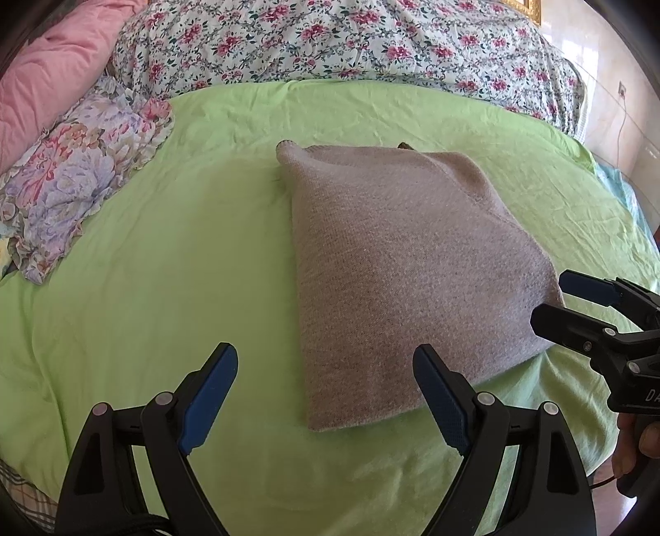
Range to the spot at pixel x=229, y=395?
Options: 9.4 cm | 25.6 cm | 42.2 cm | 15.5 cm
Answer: 15.5 cm
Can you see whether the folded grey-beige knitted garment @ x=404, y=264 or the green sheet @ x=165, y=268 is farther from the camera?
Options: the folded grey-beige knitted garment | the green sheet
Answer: the green sheet
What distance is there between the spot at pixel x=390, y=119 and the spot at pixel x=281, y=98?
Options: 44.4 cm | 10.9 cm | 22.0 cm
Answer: 22.0 cm
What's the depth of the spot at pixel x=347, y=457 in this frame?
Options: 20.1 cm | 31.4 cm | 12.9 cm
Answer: 12.9 cm
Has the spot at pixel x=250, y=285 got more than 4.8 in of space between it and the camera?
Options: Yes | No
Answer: Yes
